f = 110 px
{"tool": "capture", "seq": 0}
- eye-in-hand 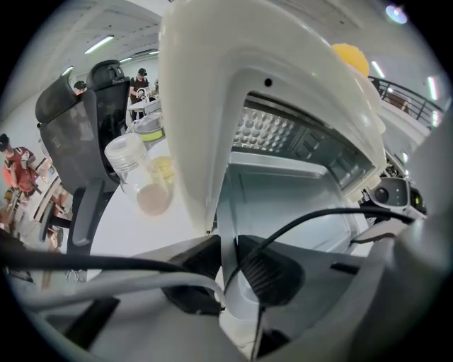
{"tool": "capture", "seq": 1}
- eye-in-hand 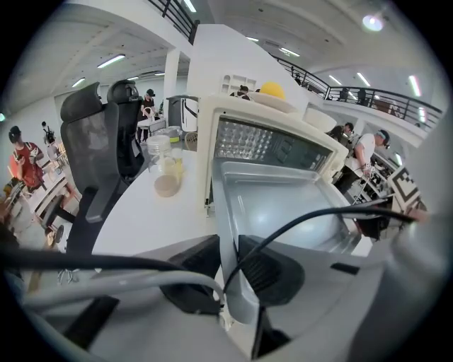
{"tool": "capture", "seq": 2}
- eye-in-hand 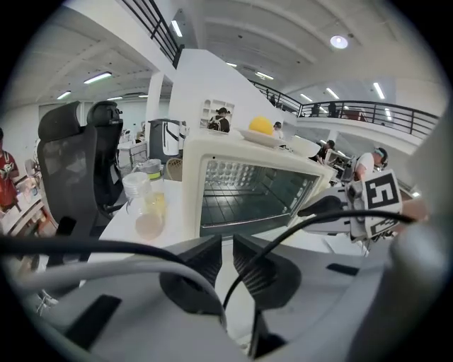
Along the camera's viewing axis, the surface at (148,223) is 21 centimeters out.
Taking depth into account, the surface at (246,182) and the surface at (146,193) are 40 centimeters apart.
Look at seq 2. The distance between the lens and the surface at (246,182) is 49 centimeters.
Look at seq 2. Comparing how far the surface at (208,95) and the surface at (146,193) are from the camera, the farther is the surface at (208,95).
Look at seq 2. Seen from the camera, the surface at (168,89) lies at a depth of 267 centimeters.
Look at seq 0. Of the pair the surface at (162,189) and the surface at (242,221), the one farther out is the surface at (162,189).
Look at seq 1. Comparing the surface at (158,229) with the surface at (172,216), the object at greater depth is the surface at (172,216).
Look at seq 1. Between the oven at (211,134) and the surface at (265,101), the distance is 11 centimeters.
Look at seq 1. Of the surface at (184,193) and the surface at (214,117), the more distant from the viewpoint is the surface at (184,193).
